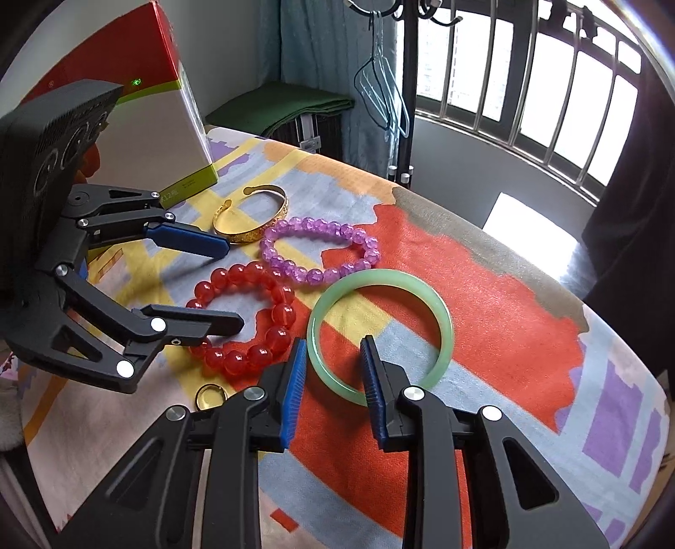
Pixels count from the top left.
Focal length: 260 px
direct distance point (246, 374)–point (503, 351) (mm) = 140
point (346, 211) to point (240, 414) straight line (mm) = 155
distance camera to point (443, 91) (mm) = 633
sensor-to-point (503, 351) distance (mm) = 116
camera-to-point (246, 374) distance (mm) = 126
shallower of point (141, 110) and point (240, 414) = point (240, 414)
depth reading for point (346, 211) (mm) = 187
